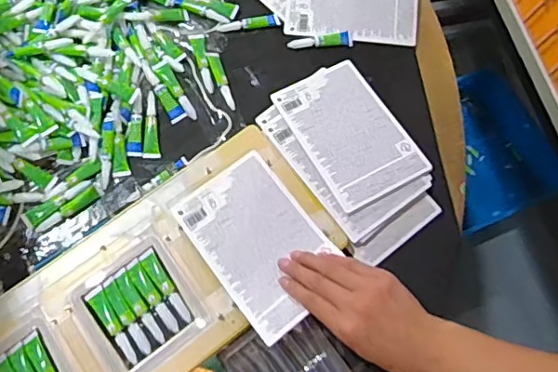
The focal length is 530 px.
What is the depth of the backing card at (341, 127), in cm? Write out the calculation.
Edges: (313, 73), (391, 192)
Real size ~ 16.8 cm
Size in pixels = sqrt((391 - 313)**2 + (192 - 73)**2) = 142 px
Distance from the camera = focal length * real size / size in pixels = 530 * 16.8 / 142 = 62.7 cm
